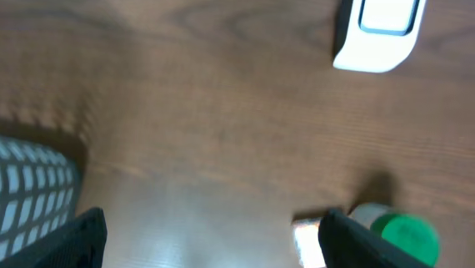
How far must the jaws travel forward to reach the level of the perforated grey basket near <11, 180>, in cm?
Looks like 11.9 cm.
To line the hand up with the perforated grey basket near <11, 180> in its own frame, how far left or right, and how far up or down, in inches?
You'd move 6.8 in left and 2.9 in down.
